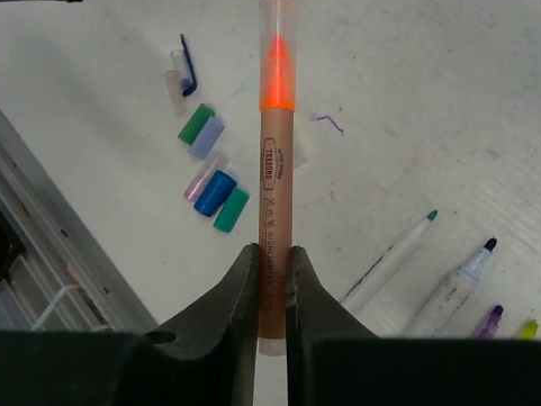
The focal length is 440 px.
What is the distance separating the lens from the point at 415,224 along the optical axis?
255 mm

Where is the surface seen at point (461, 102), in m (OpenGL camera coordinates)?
(0.112, 0.058, -0.251)

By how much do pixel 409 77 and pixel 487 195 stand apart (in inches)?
3.37

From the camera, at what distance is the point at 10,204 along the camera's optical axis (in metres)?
0.42

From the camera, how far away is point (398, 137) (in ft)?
0.87

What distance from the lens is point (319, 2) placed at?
0.981 feet

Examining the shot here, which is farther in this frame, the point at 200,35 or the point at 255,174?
the point at 200,35

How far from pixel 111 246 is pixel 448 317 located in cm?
25.4

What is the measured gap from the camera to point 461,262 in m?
0.24

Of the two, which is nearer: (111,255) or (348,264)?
(348,264)

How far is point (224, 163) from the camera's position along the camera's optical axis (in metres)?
0.31

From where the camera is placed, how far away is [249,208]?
0.996ft

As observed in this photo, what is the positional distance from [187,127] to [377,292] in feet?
0.58

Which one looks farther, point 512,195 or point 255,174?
point 255,174

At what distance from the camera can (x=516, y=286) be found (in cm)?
22.8

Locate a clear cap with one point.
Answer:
(278,27)

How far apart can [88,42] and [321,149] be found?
0.24 meters

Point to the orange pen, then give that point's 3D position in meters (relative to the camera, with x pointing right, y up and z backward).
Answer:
[274,158], at (0.002, 0.014, -0.143)

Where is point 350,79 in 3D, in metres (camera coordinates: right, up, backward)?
(0.052, 0.080, -0.283)
